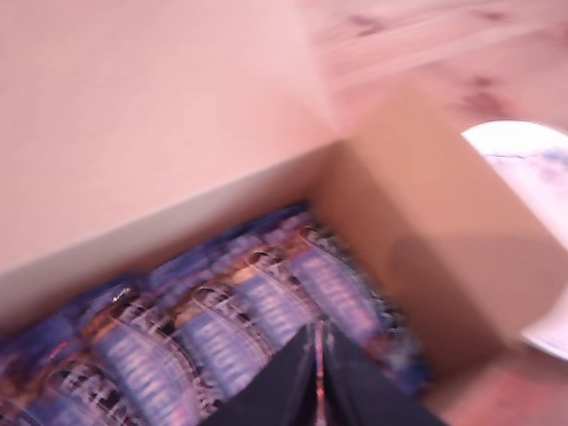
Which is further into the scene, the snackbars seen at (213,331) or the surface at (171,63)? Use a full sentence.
Of the two, the snackbars seen at (213,331) and the surface at (171,63), the farther is the snackbars seen at (213,331).

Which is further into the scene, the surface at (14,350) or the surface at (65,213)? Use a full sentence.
Of the two, the surface at (14,350) and the surface at (65,213), the farther is the surface at (14,350).

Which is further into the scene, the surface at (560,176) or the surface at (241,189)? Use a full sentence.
Of the two, the surface at (560,176) and the surface at (241,189), the farther is the surface at (560,176).

